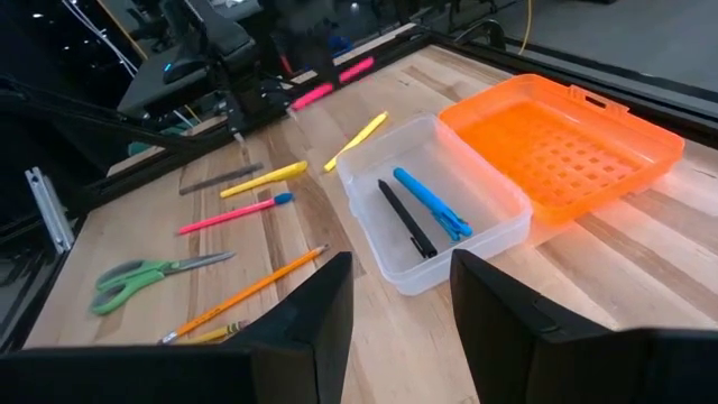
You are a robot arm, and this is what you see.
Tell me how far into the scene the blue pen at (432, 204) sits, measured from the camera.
35.2 centimeters, roughly.

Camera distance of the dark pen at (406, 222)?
I'd say 35.8 centimeters.

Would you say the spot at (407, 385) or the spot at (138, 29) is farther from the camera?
The spot at (138, 29) is further.

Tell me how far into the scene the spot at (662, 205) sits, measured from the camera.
Approximately 28.9 centimeters.

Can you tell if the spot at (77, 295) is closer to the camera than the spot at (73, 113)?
yes

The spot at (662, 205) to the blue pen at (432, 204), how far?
The distance is about 18.6 centimeters.

